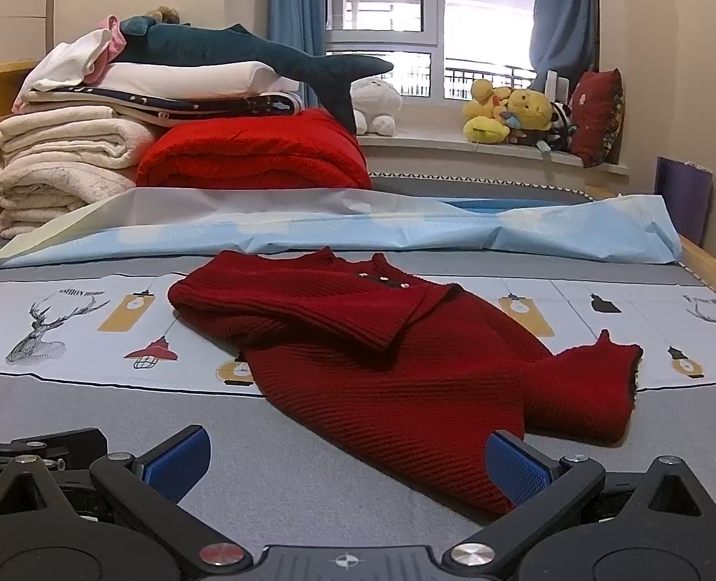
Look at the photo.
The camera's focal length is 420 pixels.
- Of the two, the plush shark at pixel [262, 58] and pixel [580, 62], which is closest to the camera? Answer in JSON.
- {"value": "plush shark at pixel [262, 58]"}
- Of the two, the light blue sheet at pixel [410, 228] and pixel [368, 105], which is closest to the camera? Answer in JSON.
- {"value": "light blue sheet at pixel [410, 228]"}
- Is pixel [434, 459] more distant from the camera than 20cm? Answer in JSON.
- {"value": true}
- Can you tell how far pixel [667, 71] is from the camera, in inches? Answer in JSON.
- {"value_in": 45.6}
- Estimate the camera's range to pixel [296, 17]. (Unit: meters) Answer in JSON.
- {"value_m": 1.717}
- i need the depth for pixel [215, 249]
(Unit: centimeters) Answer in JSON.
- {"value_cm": 83.9}
